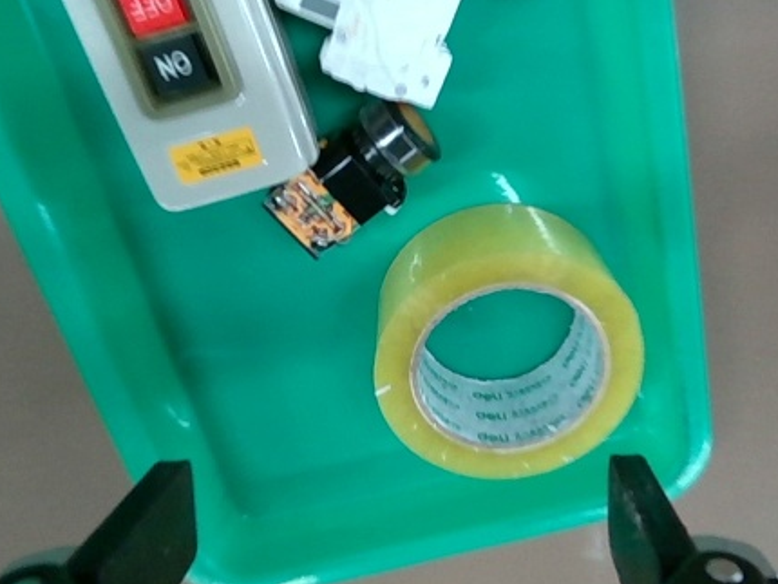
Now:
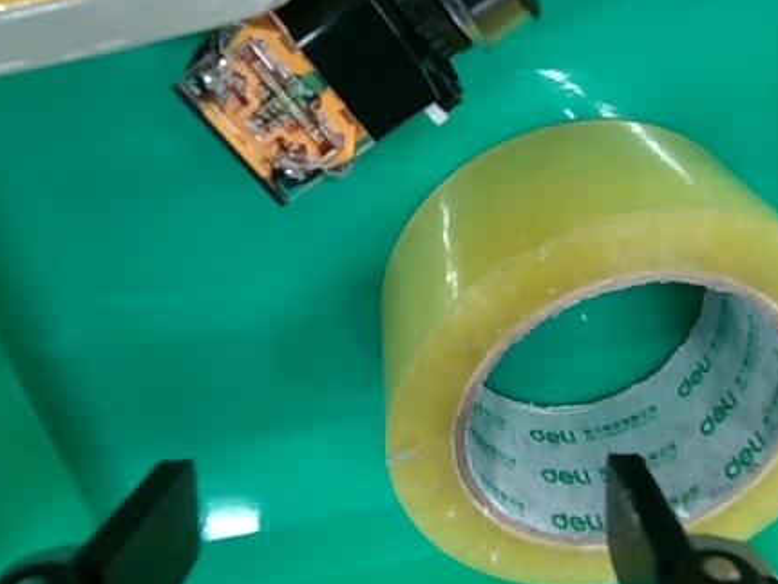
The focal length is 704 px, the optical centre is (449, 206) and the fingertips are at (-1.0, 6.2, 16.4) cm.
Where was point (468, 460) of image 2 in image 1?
[422, 395]
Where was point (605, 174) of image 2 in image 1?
[482, 234]
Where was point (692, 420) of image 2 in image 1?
[566, 379]
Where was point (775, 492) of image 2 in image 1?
[606, 413]
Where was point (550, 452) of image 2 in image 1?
[484, 404]
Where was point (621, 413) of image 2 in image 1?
[531, 381]
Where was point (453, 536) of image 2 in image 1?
[417, 441]
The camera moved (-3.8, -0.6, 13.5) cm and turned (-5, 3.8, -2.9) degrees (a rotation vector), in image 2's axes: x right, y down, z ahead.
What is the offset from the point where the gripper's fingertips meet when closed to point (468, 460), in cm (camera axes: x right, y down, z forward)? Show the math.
Same point in image 1: (422, 395)
Lens distortion: small
Without the rotation = (422, 395) rotated by (5, -3.8, 2.9) degrees = (368, 329)
Shift in y = 329 − 460 = -131 px
Pixels from centre = 329 − 206 = 123 px
Depth = (focal length × move down − pixels from centre × move ahead) ÷ shift = (704 × (-0.6) − 123 × 13.5) ÷ (-131) = (-422.4 − 1660.5) ÷ (-131) = -2082.9 ÷ (-131) = 15.9 cm
Right of the camera = (x − centre x) × depth ÷ focal length = (468 − 449) × 15.9 ÷ 704 = 0.4 cm
Down from the camera = (y − centre y) × depth ÷ focal length = (460 − 206) × 15.9 ÷ 704 = 5.7 cm
From the fingertips = (right, down, depth) − fingertips = (0.4, 5.7, 15.9) − (-1.0, 6.2, 16.4) = (1.4, -0.5, -0.5) cm
Between the fingers? yes
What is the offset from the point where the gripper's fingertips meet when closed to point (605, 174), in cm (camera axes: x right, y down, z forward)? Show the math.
Same point in image 1: (482, 234)
Lens distortion: small
Without the rotation = (482, 234) rotated by (5, -3.8, 2.9) degrees = (435, 173)
Shift in x = 435 − 605 = -170 px
Pixels from centre = 435 − 449 = -14 px
Depth = (focal length × move right − pixels from centre × move ahead) ÷ shift = (704 × (-3.8) − (-14) × 13.5) ÷ (-170) = (-2675.2 − (-189)) ÷ (-170) = -2486.2 ÷ (-170) = 14.6 cm
Right of the camera = (x − centre x) × depth ÷ focal length = (605 − 449) × 14.6 ÷ 704 = 3.2 cm
Down from the camera = (y − centre y) × depth ÷ focal length = (174 − 206) × 14.6 ÷ 704 = -0.7 cm
From the fingertips = (right, down, depth) − fingertips = (3.2, -0.7, 14.6) − (-1.0, 6.2, 16.4) = (4.2, -6.9, -1.8) cm
Between the fingers? no
